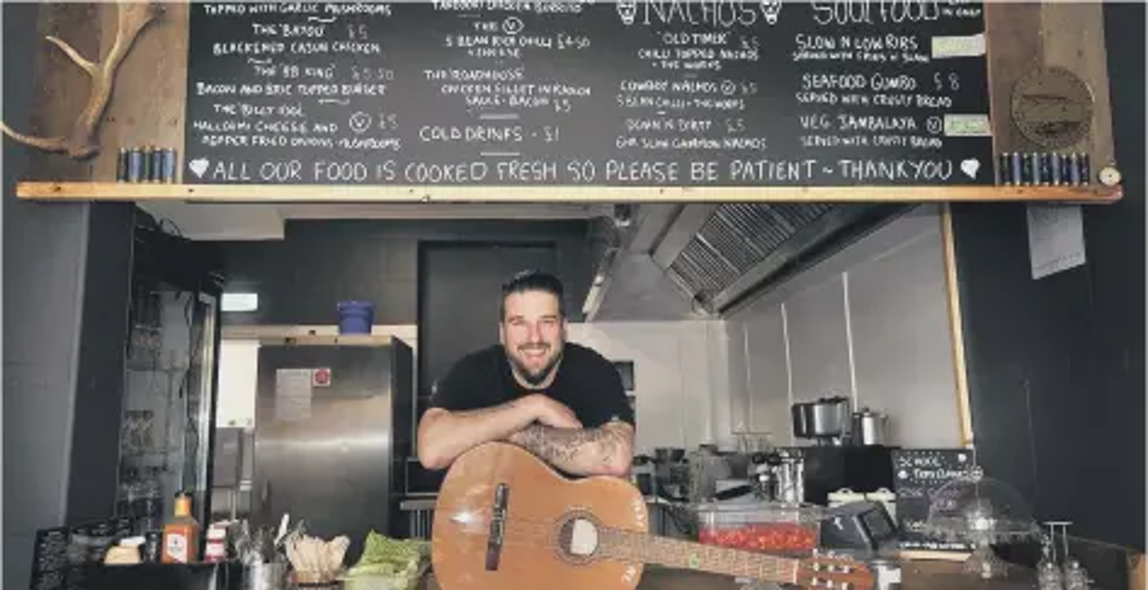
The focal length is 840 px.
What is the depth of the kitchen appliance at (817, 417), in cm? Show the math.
Opposite edges: (791, 420), (851, 420)
True span ≈ 25.8 cm
Apparent span = 851 - 791 = 60 px
Distance = focal length * true span / apparent span = 840 * 25.8 / 60 = 361.2 cm
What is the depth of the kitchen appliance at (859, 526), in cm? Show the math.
Opposite edges: (819, 529), (898, 529)
True span ≈ 24.0 cm
Apparent span = 898 - 819 = 79 px
Distance = focal length * true span / apparent span = 840 * 24.0 / 79 = 255.2 cm
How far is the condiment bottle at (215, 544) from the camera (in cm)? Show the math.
Opposite edges: (217, 522), (215, 562)
True span ≈ 10.5 cm
Apparent span = sqrt((217 - 215)^2 + (562 - 522)^2) = 40 px
Distance = focal length * true span / apparent span = 840 * 10.5 / 40 = 220.5 cm
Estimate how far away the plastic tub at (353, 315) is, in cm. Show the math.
Opposite edges: (338, 317), (374, 317)
True span ≈ 24.2 cm
Apparent span = 374 - 338 = 36 px
Distance = focal length * true span / apparent span = 840 * 24.2 / 36 = 564.7 cm
